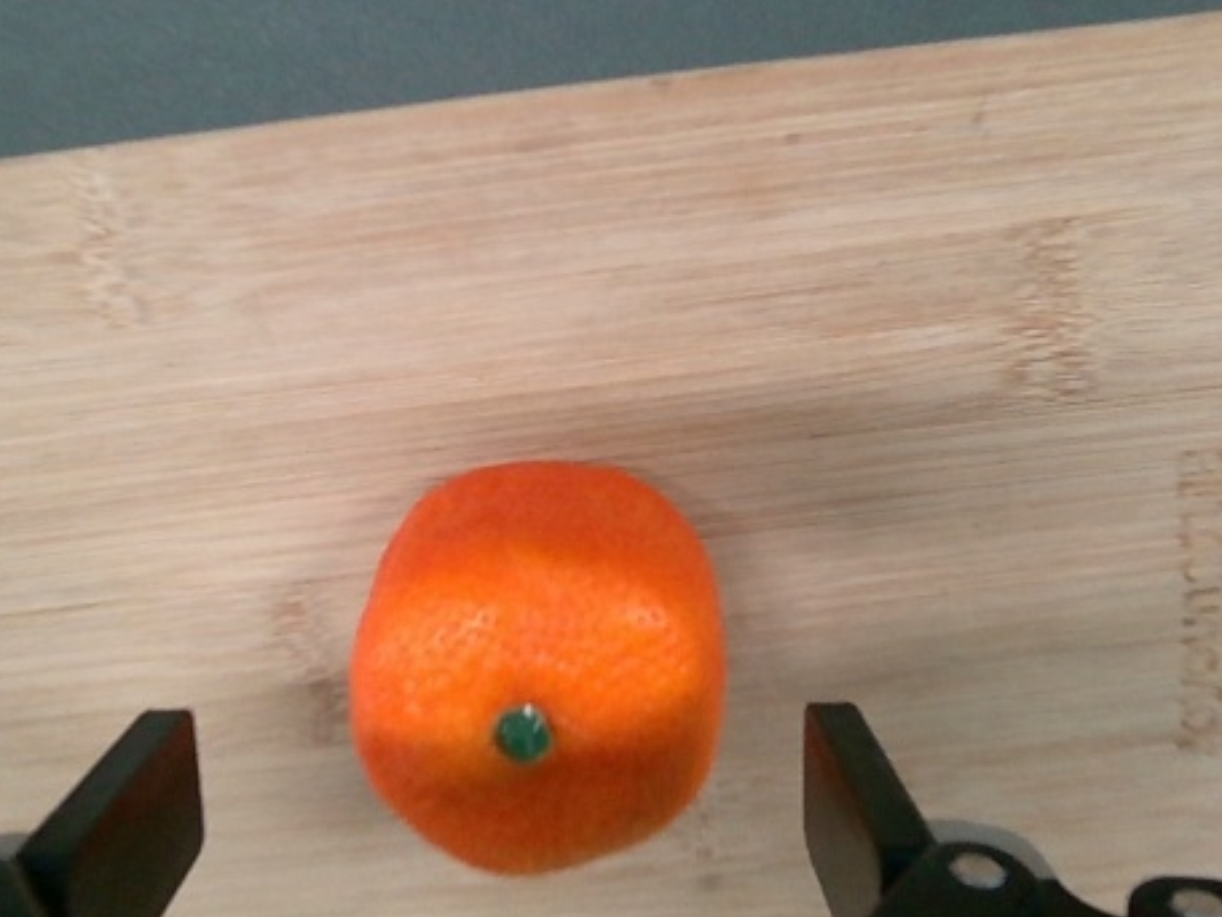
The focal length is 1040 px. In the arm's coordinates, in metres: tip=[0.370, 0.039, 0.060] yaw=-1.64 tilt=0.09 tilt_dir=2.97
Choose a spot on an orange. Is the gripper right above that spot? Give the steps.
Orange: at (537, 677)
Going straight down, the gripper lands at: (505, 774)
Offset right in the image ≈ 0.006 m
Offset up in the image ≈ 0.016 m
Image right, in the arm's axes = (cos(yaw), sin(yaw)) = (cos(-1.64), sin(-1.64)) = (-0.069, -0.998)
Image up, in the arm's axes = (-sin(yaw), cos(yaw)) = (0.998, -0.069)
Move = offset right × image right + offset up × image up = 0.006 × (-0.069, -0.998) + 0.016 × (0.998, -0.069) = (0.016, -0.007) m
Goal = tip + move = (0.370, 0.039) + (0.016, -0.007) = (0.386, 0.032) m
Distance to move = √(0.016² + (-0.007)²) = 0.017 m
Lined up (within 0.02 m)? 0.017 < 0.02, so yes
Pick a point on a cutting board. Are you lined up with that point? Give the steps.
Cutting board: at (952, 323)
Going straight down, the gripper lands at: (505, 774)
Offset right in the image ≈ 0.086 m
Offset up in the image ≈ 0.064 m
Image right, in the arm's axes = (cos(yaw), sin(yaw)) = (cos(-1.64), sin(-1.64)) = (-0.069, -0.998)
Image up, in the arm's axes = (-sin(yaw), cos(yaw)) = (0.998, -0.069)
Move = offset right × image right + offset up × image up = 0.086 × (-0.069, -0.998) + 0.064 × (0.998, -0.069) = (0.058, -0.090) m
Goal = tip + move = (0.370, 0.039) + (0.058, -0.090) = (0.428, -0.051) m
Distance to move = √(0.058² + (-0.090)²) = 0.107 m
Lined up (within 0.02 m)? 0.107 ≥ 0.02, so no
